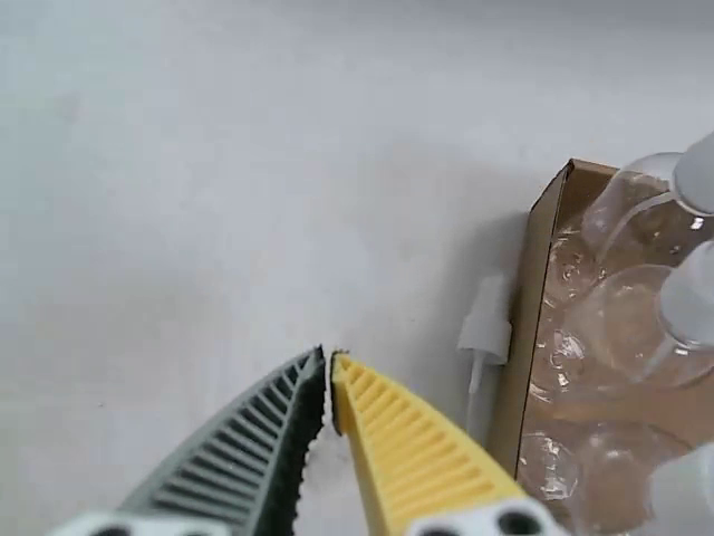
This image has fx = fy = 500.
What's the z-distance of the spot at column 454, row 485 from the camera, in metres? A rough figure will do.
0.09 m.
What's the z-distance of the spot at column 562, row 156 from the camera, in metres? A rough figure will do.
0.29 m.
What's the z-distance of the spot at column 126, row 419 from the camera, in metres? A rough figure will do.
0.23 m.
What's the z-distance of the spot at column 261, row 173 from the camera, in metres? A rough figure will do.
0.28 m.
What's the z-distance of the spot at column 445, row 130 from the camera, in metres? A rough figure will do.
0.29 m.
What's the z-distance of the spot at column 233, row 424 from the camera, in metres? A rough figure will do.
0.10 m.
